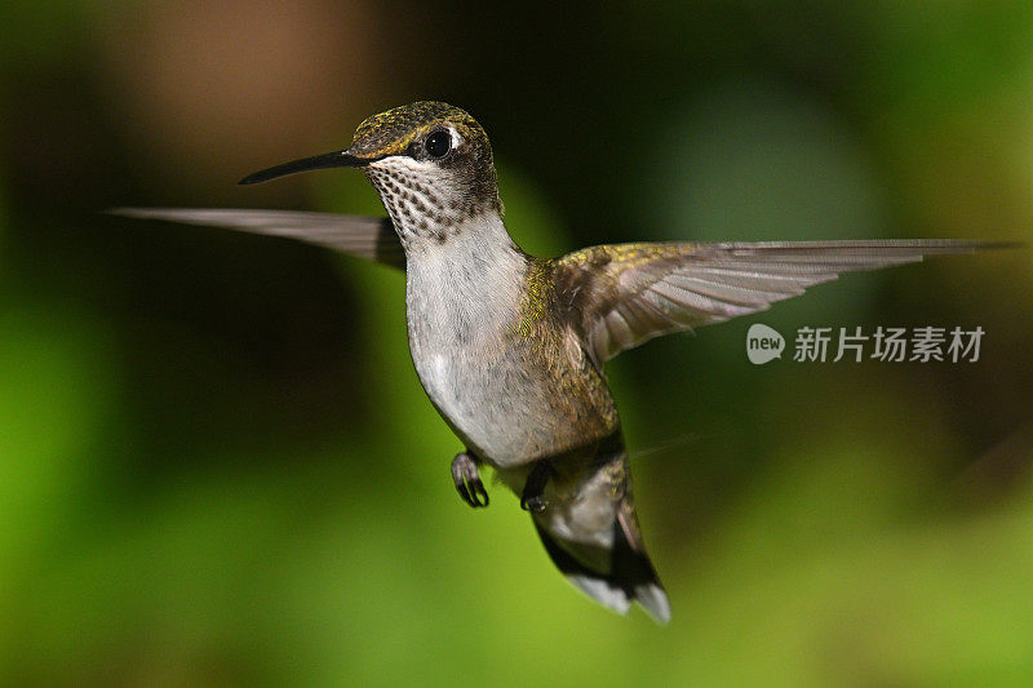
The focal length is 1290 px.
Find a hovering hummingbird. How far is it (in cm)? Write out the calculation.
Location: (535, 322)
Edge pixels: (276, 167), (664, 593)
Span in pixels = sqrt((664 - 276)^2 + (593 - 167)^2) = 576 px
Actual span: about 8.0 cm
Depth = focal length * actual span / span in pixels = 1290 * 8.0 / 576 = 17.9 cm
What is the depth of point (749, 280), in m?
0.177
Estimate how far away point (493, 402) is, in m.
0.175
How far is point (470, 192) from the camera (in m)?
0.163
